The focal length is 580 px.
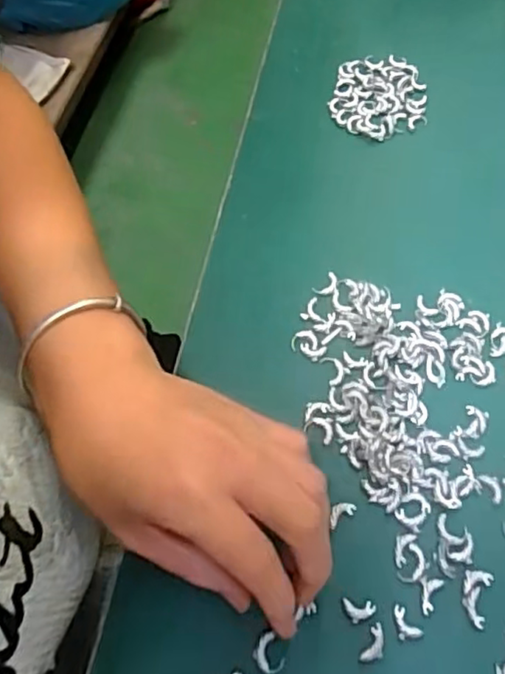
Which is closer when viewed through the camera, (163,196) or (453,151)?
(453,151)

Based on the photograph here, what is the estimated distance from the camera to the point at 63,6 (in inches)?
42.52

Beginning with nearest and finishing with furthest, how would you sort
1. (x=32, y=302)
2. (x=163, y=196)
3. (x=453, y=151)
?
(x=32, y=302) < (x=453, y=151) < (x=163, y=196)

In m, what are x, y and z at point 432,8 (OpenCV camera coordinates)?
(0.137, -0.252, 0.387)

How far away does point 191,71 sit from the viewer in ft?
4.25

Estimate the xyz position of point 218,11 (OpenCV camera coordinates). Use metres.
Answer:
(-0.094, -0.813, 1.330)

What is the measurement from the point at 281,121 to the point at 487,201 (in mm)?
148

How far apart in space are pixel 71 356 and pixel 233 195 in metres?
0.14

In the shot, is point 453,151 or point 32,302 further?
point 453,151

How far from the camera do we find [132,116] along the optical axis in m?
1.32

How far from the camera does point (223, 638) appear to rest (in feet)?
0.97

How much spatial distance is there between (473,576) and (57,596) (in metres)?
0.17

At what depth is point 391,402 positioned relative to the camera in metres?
0.31

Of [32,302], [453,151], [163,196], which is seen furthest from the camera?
[163,196]

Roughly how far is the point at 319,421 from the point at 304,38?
0.918ft

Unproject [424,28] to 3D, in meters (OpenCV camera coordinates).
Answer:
(0.127, -0.229, 0.379)

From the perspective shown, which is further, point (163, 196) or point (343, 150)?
point (163, 196)

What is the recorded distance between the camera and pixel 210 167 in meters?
1.23

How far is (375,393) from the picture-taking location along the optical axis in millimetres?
311

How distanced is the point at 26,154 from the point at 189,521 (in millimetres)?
204

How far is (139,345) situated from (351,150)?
0.18m

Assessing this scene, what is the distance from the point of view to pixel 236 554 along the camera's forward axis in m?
0.25

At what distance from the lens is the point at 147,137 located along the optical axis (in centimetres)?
129.6
